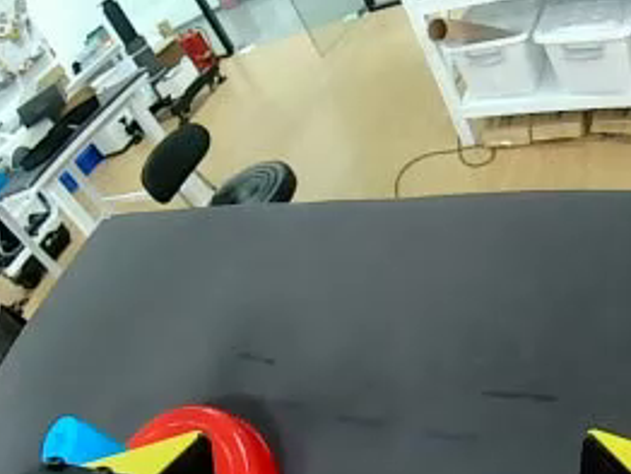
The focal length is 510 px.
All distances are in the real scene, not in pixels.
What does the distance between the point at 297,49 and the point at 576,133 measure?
2.61 m

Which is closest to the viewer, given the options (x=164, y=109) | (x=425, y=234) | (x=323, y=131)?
(x=425, y=234)

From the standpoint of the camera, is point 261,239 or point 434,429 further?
point 261,239

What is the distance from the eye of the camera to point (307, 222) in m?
0.52

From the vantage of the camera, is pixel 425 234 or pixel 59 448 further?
pixel 425 234

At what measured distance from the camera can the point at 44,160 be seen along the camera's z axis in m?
1.79

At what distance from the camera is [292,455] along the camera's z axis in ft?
1.08

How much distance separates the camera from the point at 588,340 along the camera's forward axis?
0.895ft

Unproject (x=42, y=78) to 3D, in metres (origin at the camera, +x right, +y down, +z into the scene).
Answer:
(-2.612, -1.475, 4.122)

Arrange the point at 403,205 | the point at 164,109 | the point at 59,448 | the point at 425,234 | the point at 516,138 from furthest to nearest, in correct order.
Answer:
1. the point at 164,109
2. the point at 516,138
3. the point at 403,205
4. the point at 425,234
5. the point at 59,448

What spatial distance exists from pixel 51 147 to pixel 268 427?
1849 mm

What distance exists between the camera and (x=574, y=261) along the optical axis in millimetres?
319

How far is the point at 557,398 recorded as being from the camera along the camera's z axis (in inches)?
10.18

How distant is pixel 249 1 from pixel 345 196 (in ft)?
10.04

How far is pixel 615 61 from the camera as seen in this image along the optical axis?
1.21 m

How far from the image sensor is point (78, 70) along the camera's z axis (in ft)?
13.34

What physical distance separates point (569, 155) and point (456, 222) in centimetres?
128.1

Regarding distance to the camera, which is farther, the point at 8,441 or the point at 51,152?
the point at 51,152

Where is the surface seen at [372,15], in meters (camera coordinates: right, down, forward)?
(0.355, -1.609, 3.441)

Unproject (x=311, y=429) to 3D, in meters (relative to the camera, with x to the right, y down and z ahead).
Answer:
(-0.006, 0.133, 0.338)

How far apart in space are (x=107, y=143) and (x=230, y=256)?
401.2 cm

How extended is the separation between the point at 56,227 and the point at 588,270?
392.4 cm

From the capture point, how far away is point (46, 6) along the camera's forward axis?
4262mm
